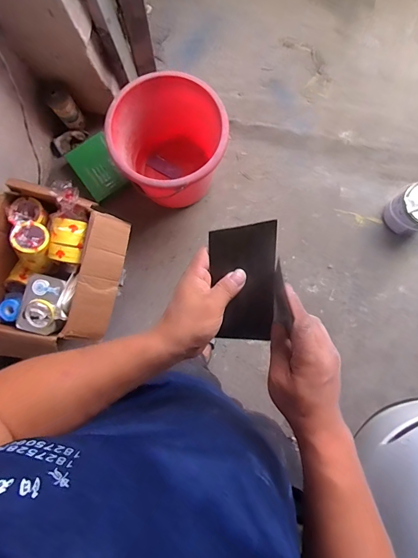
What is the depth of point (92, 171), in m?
1.321
